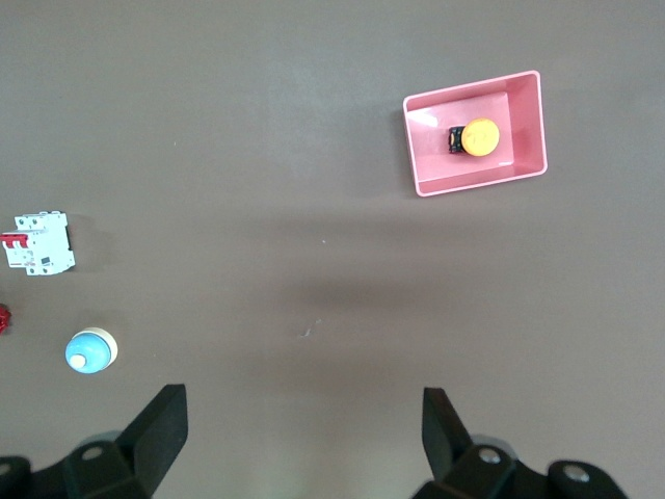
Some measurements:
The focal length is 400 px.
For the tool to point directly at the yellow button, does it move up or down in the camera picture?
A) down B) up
B)
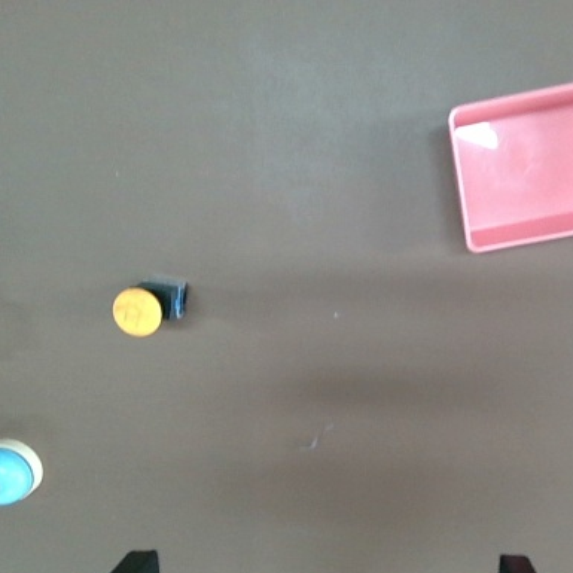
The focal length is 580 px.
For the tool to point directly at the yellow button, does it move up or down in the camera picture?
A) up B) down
A)
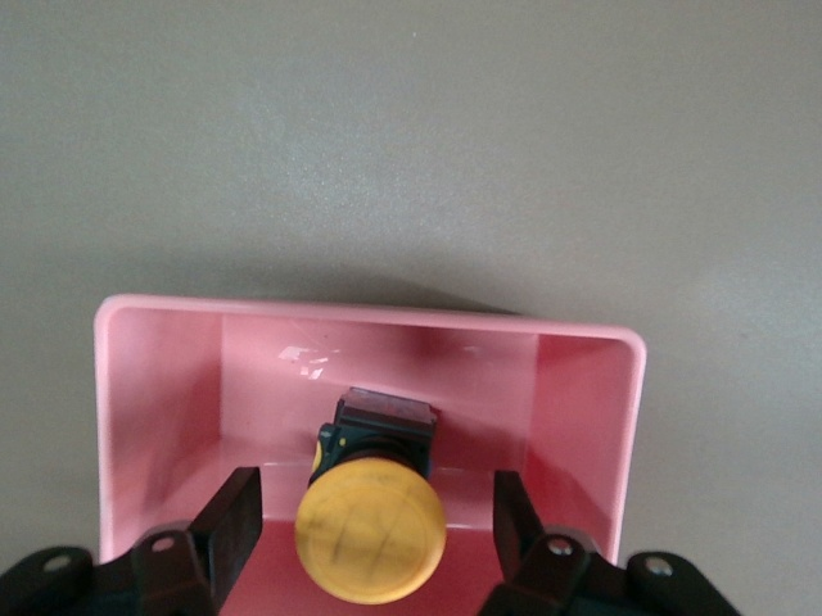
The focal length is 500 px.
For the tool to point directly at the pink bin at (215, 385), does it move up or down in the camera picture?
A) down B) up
B)
